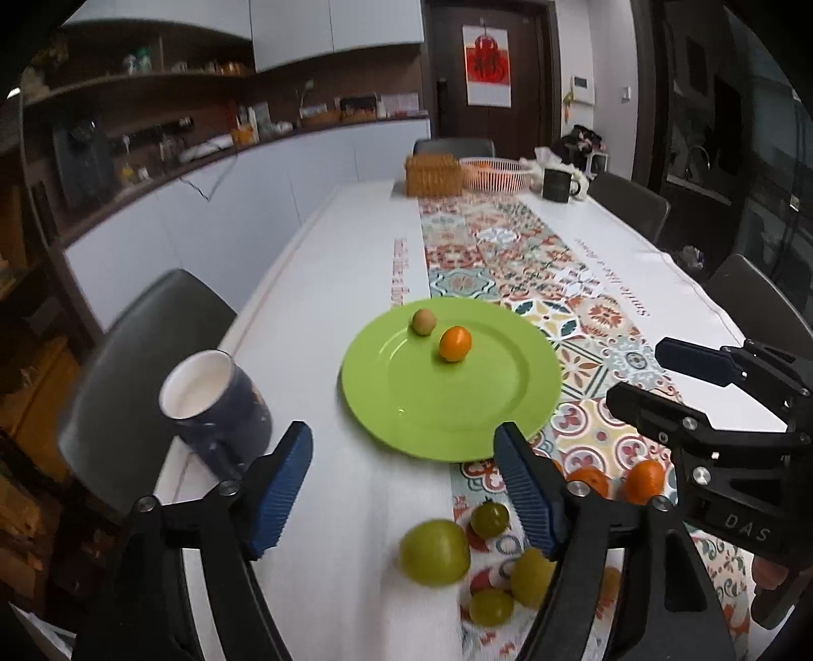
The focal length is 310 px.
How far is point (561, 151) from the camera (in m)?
1.718
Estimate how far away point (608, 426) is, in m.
0.250
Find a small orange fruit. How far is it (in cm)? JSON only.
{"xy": [456, 342], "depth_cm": 31.3}
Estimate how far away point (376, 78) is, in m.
1.471
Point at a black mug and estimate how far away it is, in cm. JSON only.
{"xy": [221, 416], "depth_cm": 20.7}
